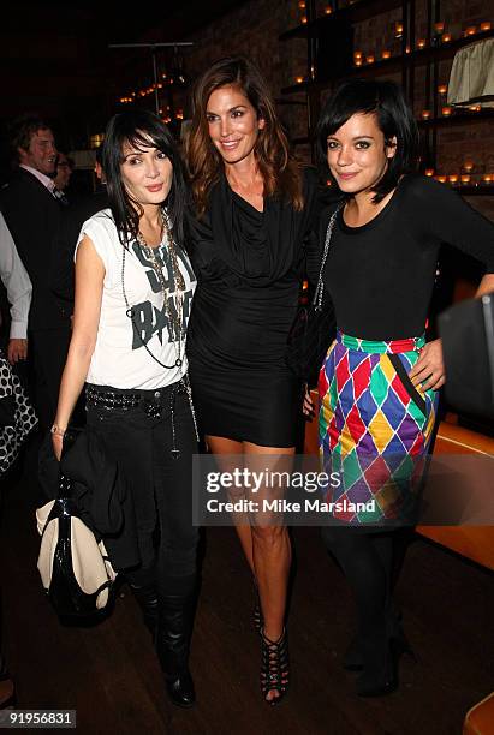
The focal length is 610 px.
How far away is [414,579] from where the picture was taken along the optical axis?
2.46m

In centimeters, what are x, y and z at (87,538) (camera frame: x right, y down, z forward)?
(-44, 47, 168)

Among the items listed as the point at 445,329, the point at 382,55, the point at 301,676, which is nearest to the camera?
the point at 445,329

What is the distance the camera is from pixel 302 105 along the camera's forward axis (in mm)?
6949

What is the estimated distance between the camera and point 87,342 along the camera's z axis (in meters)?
1.66

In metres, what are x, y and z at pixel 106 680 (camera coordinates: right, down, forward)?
(-0.47, 1.05, 2.03)

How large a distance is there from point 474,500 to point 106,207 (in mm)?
1554

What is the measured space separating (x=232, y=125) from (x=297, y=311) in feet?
1.92

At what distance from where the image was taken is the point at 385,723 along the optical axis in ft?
5.89

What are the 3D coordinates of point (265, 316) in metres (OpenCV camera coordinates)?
(0.05, -0.16, 1.84)

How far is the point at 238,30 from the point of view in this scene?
7719 millimetres

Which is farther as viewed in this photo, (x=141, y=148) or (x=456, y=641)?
(x=456, y=641)

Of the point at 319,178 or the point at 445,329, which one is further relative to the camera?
the point at 319,178

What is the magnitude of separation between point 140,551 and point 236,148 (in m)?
1.26

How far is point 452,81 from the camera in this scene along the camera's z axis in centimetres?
420

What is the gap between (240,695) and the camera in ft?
6.36

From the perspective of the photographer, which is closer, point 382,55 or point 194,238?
point 194,238

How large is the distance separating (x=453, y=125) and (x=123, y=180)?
15.1ft

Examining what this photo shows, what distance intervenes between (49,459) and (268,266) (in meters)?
0.85

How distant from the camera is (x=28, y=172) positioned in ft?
10.4

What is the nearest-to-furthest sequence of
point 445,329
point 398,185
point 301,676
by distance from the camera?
point 445,329 < point 398,185 < point 301,676

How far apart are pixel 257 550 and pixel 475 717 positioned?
83cm

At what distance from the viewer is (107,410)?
1719 mm
